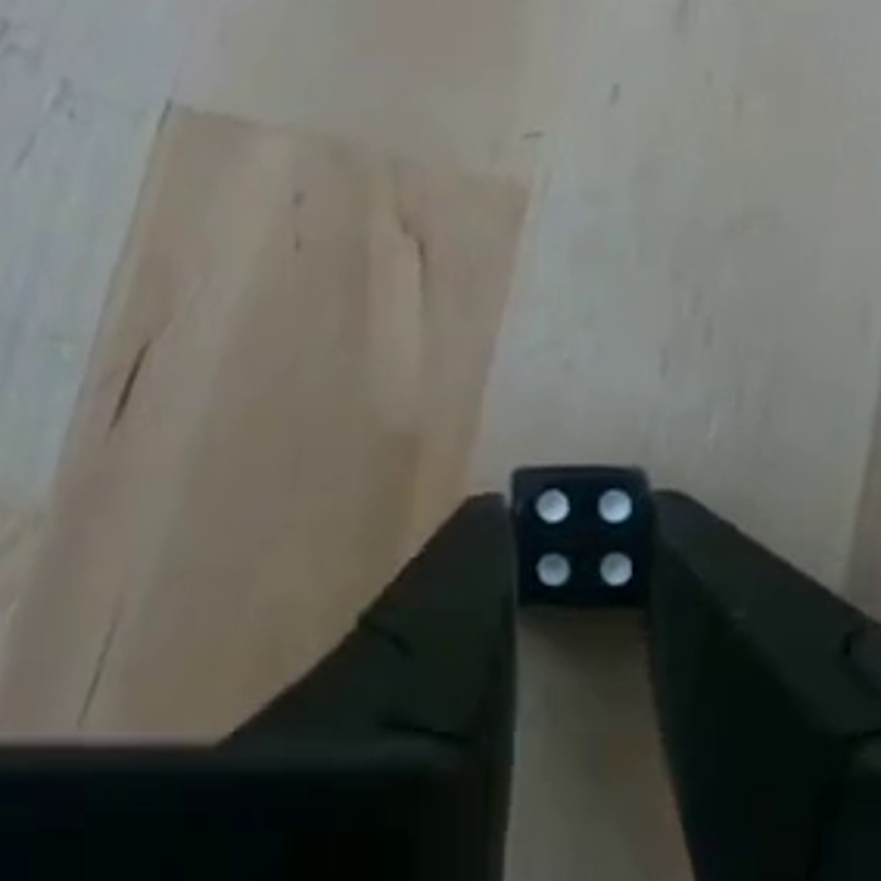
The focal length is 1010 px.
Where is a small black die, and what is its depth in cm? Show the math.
Location: (580, 537)
Endpoints: (582, 468), (582, 608)
Size in pixels = 608 - 468 = 140 px
Physical size ≈ 1.4 cm
Depth = focal length * physical size / size in pixels = 1010 * 1.4 / 140 = 10.1 cm
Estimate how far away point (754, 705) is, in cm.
7.1
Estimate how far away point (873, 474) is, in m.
0.110
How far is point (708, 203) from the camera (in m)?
0.113
